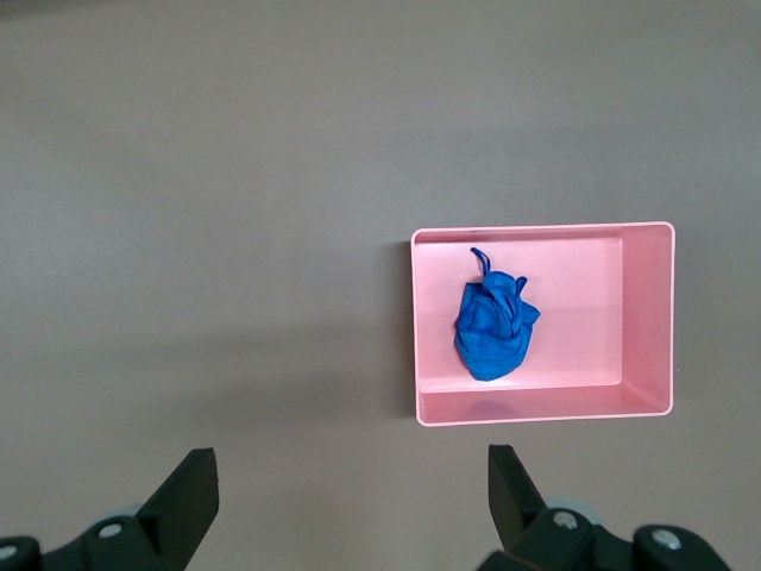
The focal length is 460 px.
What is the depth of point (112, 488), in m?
0.664
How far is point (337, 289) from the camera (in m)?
0.646
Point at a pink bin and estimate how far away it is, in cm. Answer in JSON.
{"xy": [598, 362], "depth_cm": 65.8}
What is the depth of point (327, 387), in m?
0.657
